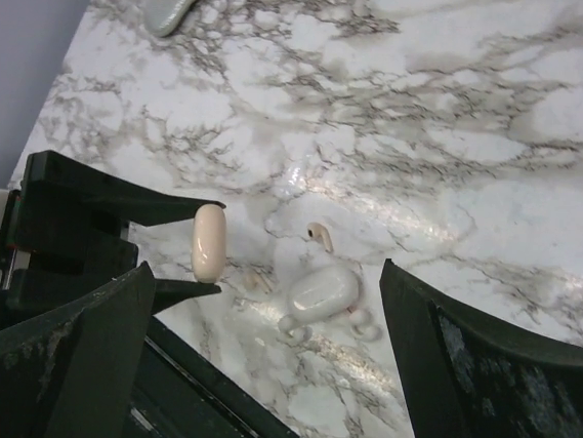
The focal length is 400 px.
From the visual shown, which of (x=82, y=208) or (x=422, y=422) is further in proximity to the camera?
(x=82, y=208)

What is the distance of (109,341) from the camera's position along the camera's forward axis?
0.109 meters

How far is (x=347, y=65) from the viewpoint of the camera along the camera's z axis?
40.5cm

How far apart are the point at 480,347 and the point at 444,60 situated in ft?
1.132

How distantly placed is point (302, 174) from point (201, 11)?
0.289 metres

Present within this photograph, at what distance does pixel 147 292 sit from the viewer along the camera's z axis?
141 millimetres

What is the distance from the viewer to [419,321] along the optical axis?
10.7cm

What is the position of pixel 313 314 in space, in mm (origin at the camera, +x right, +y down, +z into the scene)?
(19, 83, 350)

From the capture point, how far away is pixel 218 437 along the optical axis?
390mm

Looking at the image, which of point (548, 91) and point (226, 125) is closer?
point (548, 91)

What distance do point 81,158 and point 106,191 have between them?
37.9 cm

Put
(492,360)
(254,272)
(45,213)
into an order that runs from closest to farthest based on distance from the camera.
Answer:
(492,360) → (45,213) → (254,272)

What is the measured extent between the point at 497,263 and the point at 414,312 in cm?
23.3

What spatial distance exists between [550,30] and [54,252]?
404 mm

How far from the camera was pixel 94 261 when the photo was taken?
279 millimetres

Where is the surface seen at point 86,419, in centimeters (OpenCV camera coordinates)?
(-5.1, 4.9, 9.7)

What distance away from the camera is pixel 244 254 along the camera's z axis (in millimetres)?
417

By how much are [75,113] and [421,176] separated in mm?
536

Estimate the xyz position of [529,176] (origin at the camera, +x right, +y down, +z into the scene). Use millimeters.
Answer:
(183, -32, 311)

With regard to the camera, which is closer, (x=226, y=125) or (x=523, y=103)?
(x=523, y=103)

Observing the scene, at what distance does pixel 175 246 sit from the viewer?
0.464 m

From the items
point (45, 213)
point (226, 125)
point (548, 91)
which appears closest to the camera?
point (45, 213)

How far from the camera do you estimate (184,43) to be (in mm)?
527
